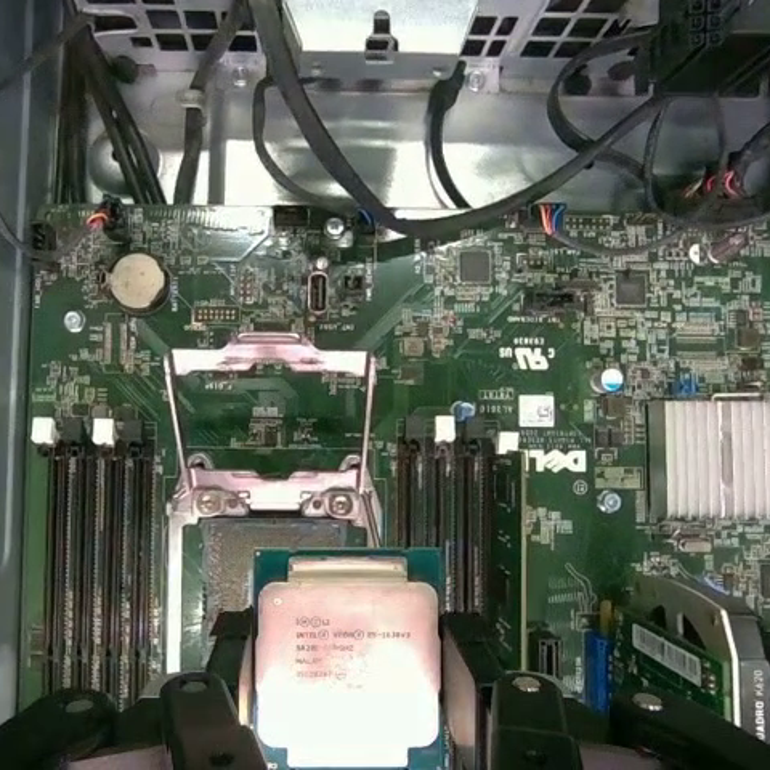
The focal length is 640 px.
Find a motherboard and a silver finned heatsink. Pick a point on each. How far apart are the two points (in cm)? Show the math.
Motherboard: at (587, 397), depth ≈ 23.3 cm
Silver finned heatsink: at (719, 453), depth ≈ 22.3 cm
Gap in the image plane ≈ 4.7 cm
Depth gap = 23.3 − 22.3 = 1.0 cm
Straight-line distance = √(gap in the image plane² + depth gap²) = √(4.7² + 1.0²) = 4.8 cm
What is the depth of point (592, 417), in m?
0.232
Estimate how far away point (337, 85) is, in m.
0.253
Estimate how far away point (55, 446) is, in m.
0.218
